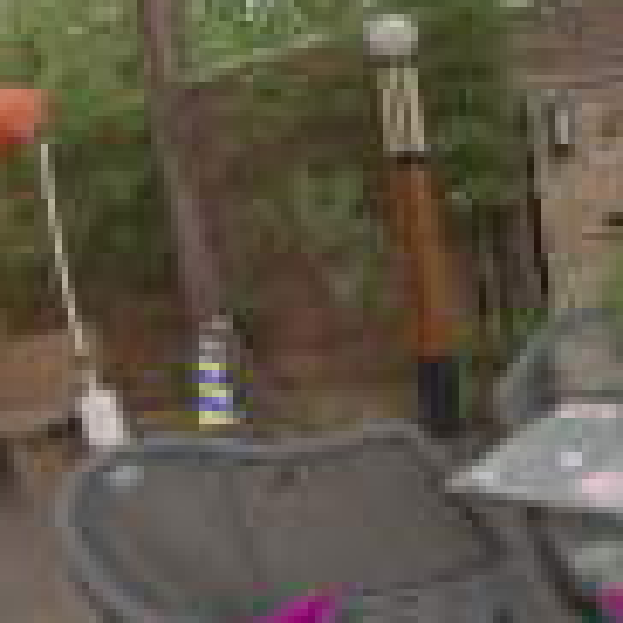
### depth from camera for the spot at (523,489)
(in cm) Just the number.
56.7

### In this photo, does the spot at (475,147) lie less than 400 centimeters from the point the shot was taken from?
Yes

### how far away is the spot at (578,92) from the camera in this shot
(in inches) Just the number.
124.6

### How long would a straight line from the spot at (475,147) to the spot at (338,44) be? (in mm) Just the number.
1035

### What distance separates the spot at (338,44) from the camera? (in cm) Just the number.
319.3

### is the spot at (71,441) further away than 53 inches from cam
Yes

